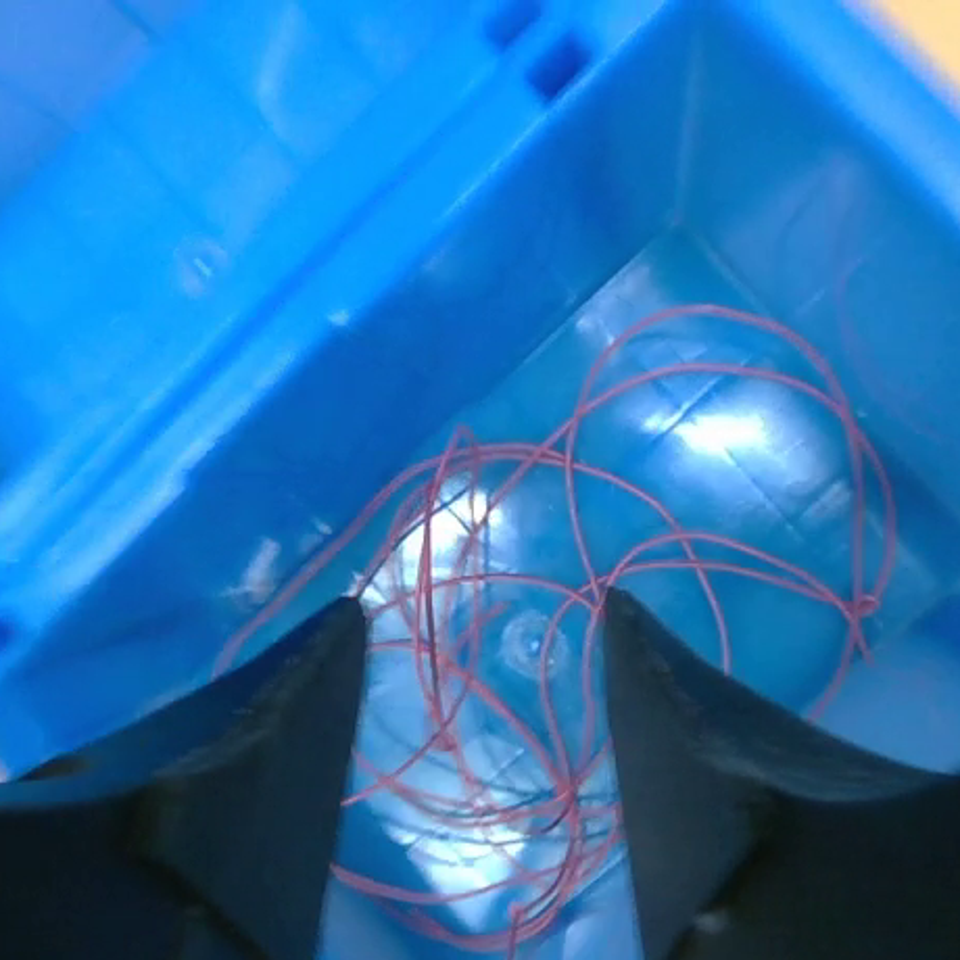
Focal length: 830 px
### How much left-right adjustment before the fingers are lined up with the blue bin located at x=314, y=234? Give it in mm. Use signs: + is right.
-27

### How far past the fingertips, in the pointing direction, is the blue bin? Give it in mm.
40

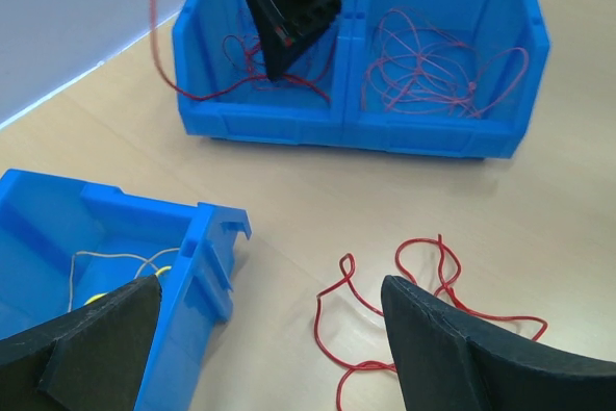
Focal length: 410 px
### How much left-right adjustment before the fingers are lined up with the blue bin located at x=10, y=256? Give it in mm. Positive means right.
-184

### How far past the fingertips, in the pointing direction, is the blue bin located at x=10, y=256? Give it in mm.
85

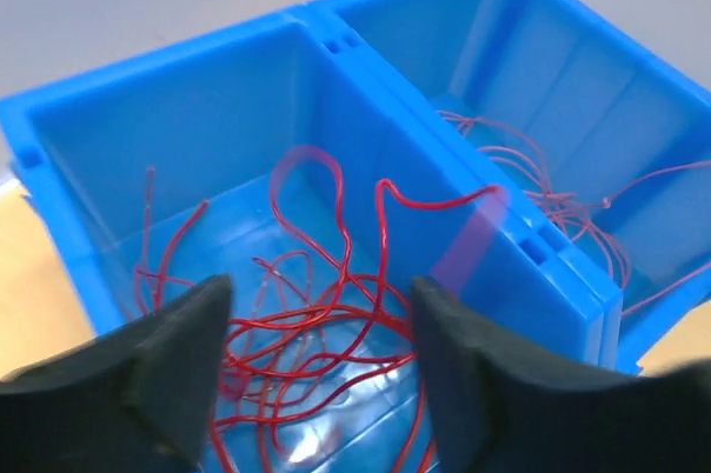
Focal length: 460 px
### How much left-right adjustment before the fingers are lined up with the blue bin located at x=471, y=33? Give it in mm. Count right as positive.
+101

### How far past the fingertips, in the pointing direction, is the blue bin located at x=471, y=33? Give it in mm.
231

